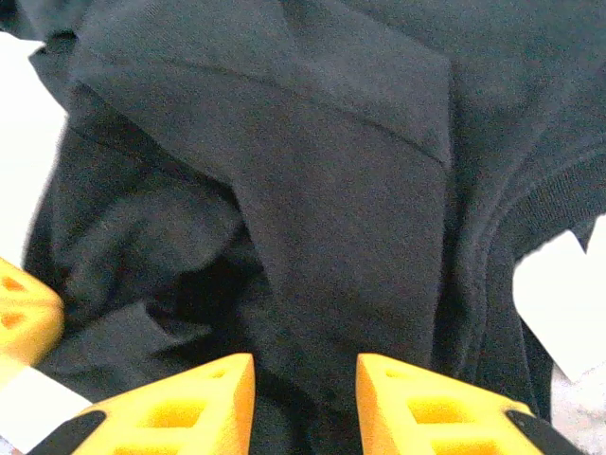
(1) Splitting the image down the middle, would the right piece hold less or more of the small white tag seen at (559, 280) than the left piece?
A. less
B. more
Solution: B
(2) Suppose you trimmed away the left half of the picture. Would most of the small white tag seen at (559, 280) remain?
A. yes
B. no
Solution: A
